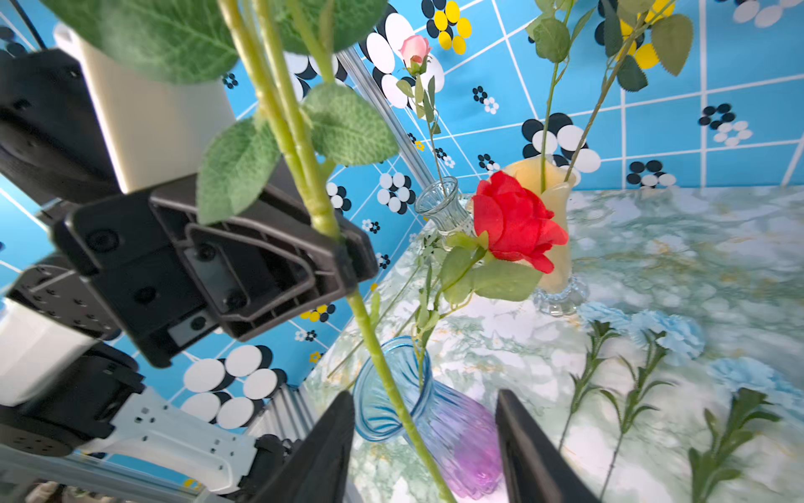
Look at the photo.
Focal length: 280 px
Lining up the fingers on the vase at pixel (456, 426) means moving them 4.3 cm right and 22.6 cm down.
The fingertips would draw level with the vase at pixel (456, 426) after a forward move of 13.7 cm.
